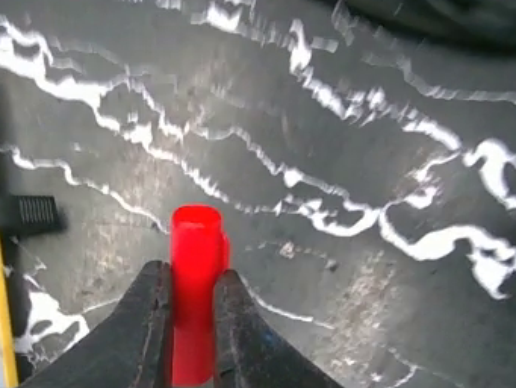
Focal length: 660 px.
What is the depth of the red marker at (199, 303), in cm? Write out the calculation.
Actual span ≈ 4.0 cm
Opposite edges: (199, 205), (199, 384)
Span in the image = 384 - 205 = 179 px
Depth = focal length · actual span / span in the image = 660 · 4.0 / 179 = 14.7 cm
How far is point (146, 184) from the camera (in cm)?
28.7
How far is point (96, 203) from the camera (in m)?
0.285
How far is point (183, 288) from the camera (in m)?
0.141
